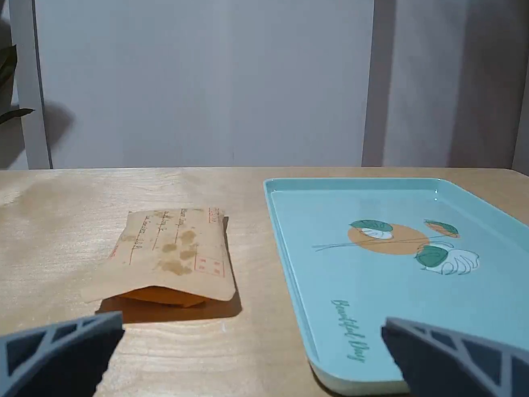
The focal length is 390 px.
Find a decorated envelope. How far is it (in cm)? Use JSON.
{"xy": [174, 252], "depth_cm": 27.0}
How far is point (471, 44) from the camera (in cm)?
160.2
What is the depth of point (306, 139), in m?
1.501
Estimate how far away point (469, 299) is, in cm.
25.4
